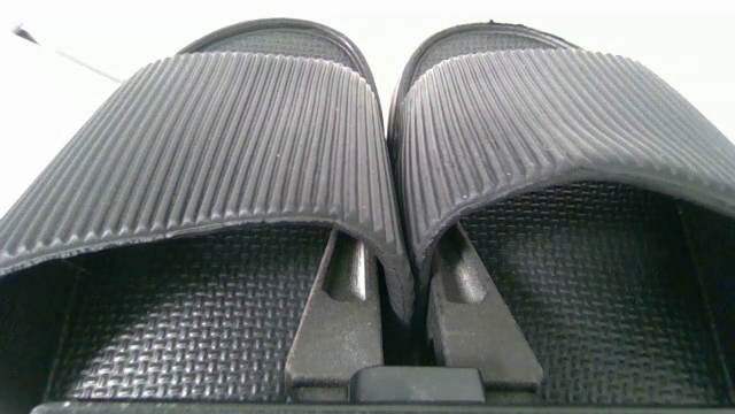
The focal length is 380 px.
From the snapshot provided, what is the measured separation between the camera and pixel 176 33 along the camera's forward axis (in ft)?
1.263

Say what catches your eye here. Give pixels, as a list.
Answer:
- black slippers (263, 137)

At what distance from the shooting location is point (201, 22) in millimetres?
395
